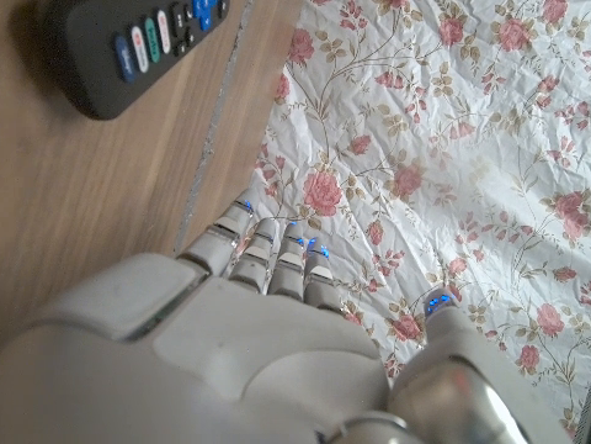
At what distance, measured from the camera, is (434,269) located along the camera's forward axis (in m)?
0.539

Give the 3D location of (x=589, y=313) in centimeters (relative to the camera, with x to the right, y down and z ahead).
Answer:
(63.4, 18.3, 54.5)

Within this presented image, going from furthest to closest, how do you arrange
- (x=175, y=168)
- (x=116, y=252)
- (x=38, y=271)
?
1. (x=175, y=168)
2. (x=116, y=252)
3. (x=38, y=271)

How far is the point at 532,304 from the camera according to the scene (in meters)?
0.542

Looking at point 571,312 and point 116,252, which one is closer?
point 116,252

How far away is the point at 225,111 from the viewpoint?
1.001 feet

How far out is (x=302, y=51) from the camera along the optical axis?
545mm

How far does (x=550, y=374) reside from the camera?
1.779ft

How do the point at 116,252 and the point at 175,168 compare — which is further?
the point at 175,168

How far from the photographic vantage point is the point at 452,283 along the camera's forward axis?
0.537 metres

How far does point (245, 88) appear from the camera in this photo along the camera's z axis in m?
0.345

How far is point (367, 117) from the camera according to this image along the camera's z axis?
54.0cm

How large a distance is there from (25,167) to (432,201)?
0.579 metres

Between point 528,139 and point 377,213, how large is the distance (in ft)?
1.112

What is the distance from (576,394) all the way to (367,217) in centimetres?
58.1

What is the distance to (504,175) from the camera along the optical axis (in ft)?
1.786

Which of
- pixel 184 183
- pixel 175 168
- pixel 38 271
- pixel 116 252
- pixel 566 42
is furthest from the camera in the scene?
pixel 566 42

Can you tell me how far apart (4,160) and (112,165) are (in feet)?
0.179

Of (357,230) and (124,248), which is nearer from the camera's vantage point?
(124,248)

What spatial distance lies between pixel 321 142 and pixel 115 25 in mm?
462

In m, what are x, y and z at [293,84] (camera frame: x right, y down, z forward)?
(-0.001, -0.247, 0.547)

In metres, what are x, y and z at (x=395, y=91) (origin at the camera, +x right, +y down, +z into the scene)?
(0.199, -0.235, 0.535)

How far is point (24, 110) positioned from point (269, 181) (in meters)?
0.439
